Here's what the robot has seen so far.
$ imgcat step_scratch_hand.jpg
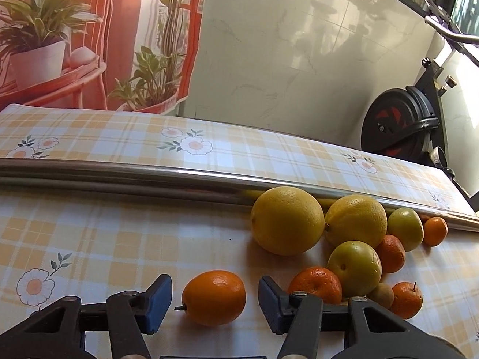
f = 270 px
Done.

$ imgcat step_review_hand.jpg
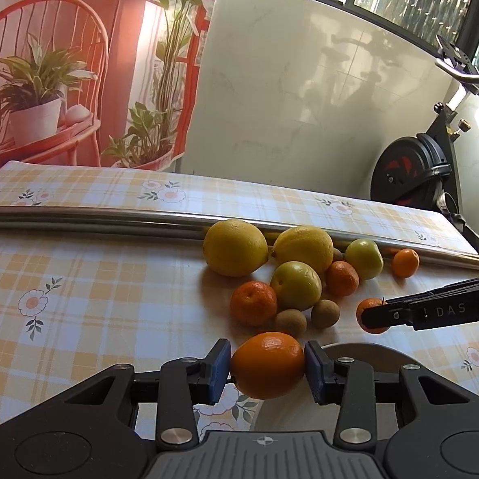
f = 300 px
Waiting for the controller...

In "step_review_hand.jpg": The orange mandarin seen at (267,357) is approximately three centimetres in width.
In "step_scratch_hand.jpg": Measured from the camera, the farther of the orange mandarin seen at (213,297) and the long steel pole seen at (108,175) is the long steel pole.
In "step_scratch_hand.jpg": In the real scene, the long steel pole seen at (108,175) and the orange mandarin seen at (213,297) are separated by fourteen centimetres, point to point.
